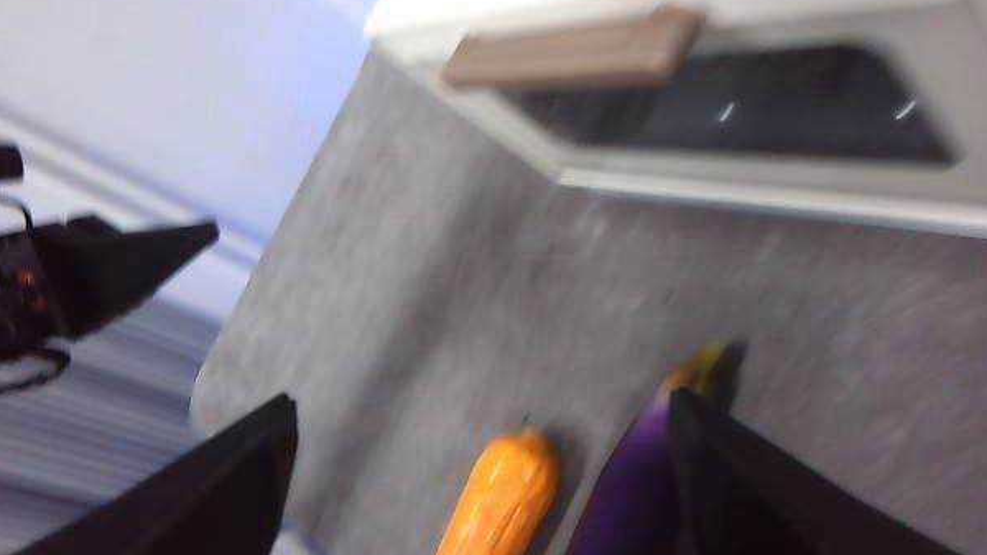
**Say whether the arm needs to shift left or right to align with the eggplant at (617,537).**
Right

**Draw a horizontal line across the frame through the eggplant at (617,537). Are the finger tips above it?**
Yes

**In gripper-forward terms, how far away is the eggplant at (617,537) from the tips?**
Approx. 17.1cm

